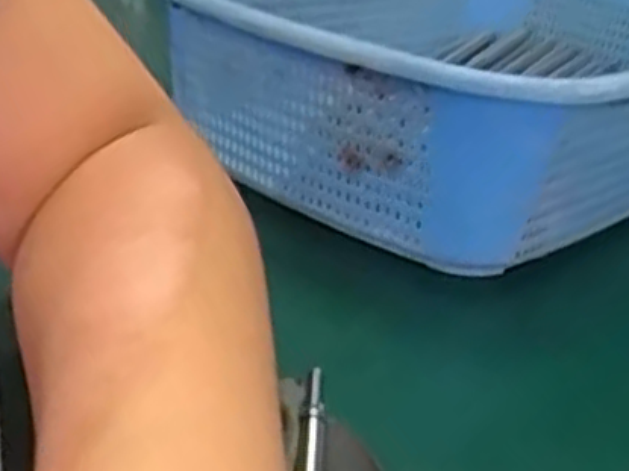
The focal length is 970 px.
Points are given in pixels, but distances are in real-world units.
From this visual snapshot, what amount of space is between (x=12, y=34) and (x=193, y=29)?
159 mm

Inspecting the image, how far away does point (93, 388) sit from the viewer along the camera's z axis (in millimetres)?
201

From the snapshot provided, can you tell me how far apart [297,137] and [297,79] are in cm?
2.7

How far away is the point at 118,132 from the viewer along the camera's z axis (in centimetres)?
27.5

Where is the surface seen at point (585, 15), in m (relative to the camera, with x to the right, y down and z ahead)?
(0.167, -0.136, 0.584)

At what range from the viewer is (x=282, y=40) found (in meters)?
0.375

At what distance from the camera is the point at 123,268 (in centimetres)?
24.2

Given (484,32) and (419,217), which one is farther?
(484,32)

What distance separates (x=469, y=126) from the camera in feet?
1.092

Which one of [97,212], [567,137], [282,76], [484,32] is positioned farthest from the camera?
[484,32]

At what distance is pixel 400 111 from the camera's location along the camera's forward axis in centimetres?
34.7

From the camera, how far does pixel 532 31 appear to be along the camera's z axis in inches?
23.78

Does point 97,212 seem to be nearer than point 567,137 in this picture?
Yes

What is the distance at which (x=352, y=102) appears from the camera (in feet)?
1.190

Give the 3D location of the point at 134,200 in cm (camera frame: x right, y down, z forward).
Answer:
(-4.8, -0.9, 26.1)

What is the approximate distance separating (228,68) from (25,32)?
0.151 metres

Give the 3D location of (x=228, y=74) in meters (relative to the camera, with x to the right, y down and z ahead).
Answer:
(-0.036, -0.068, 0.409)

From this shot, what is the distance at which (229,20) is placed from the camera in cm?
39.2

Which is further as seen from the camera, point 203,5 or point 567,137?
point 203,5

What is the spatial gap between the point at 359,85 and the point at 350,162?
0.122 feet

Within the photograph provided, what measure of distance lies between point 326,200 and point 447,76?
9.2cm

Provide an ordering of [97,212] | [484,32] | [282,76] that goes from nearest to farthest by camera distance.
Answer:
1. [97,212]
2. [282,76]
3. [484,32]
